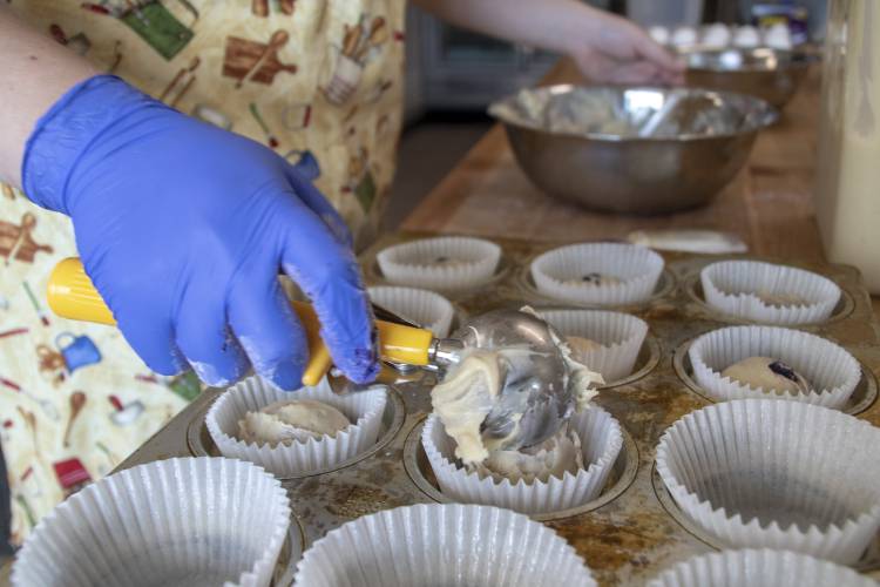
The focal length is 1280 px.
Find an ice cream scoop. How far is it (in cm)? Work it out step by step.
Pixel: (404, 343)
Edge pixels: (52, 282), (573, 385)
Span in pixels = √((573 - 52)² + (385 - 282)²) = 531 px
Real span ≈ 20.4 cm
Distance = focal length × real span / span in pixels = 1280 × 20.4 / 531 = 49.2 cm
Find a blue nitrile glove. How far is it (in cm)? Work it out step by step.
Pixel: (198, 237)
Edge pixels: (44, 117), (374, 375)
Span in pixels = √((374 - 44)² + (375 - 117)²) = 419 px
Real span ≈ 15.2 cm
Distance = focal length × real span / span in pixels = 1280 × 15.2 / 419 = 46.4 cm
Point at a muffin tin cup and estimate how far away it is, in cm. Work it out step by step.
Pixel: (536, 491)
Edge pixels: (435, 477), (616, 458)
Span in pixels = √((616 - 435)² + (477 - 458)²) = 182 px
Real span ≈ 6.9 cm
Distance = focal length × real span / span in pixels = 1280 × 6.9 / 182 = 48.5 cm
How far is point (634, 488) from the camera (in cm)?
48.8
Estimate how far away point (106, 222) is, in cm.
46.6
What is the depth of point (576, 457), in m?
0.524
